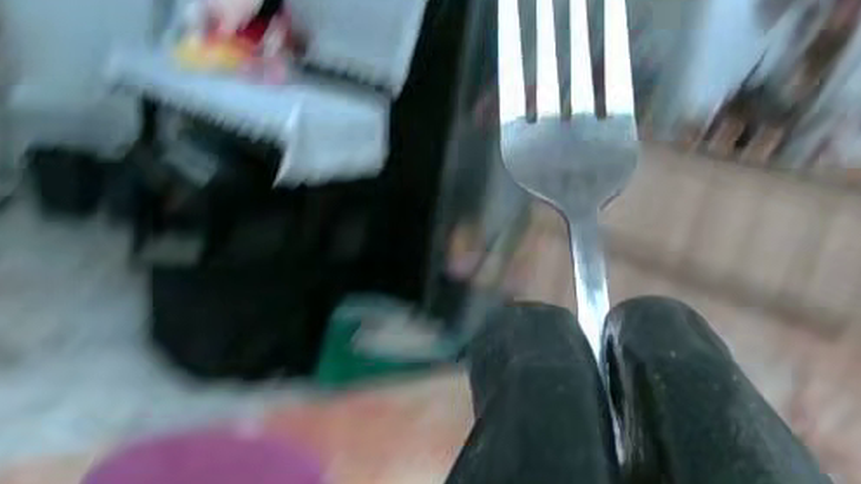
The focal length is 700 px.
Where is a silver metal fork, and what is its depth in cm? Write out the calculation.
Position in the image: (577, 160)
Endpoints: (503, 144), (638, 136)
Apparent size = √((638 − 503)² + (144 − 136)²) = 135 px
True size ≈ 2.3 cm
Depth = focal length × true size / apparent size = 700 × 2.3 / 135 = 11.9 cm
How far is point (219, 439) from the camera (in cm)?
24.9
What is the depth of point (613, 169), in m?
0.117
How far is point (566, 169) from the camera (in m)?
0.117
